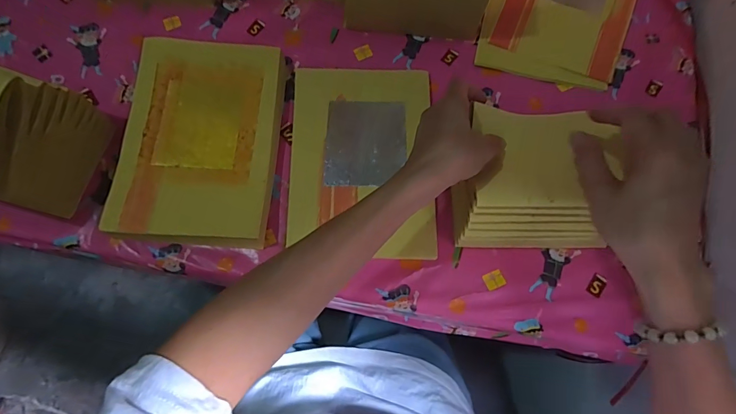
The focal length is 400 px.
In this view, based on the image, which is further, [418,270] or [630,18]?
[630,18]

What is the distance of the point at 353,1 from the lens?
484 mm

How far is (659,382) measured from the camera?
0.29 m

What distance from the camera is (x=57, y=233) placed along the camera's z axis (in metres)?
0.42

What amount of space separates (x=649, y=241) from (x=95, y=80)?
582 millimetres

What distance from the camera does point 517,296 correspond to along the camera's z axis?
0.42 metres

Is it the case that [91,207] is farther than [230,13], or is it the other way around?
[230,13]

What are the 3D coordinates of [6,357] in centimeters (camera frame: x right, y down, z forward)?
(-99.7, 41.5, 109.5)

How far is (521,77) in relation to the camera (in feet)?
1.60

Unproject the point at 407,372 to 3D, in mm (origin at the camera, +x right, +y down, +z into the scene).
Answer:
(53, 222, 535)

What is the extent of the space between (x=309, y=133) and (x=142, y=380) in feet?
0.98

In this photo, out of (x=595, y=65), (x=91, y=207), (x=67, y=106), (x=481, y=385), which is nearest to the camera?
(x=67, y=106)

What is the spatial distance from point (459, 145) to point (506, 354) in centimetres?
75.9

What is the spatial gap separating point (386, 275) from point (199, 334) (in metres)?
0.22

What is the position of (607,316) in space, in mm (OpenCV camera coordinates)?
(247, 113, 410)

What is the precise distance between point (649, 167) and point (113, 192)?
0.48 m

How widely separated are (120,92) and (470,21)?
43.3 cm

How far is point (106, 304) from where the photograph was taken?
1.13 metres

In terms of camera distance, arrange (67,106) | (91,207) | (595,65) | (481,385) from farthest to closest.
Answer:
(481,385)
(595,65)
(91,207)
(67,106)

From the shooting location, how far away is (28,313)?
112.5cm

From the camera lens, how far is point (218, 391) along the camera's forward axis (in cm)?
24.4

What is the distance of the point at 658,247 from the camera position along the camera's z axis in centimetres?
26.9
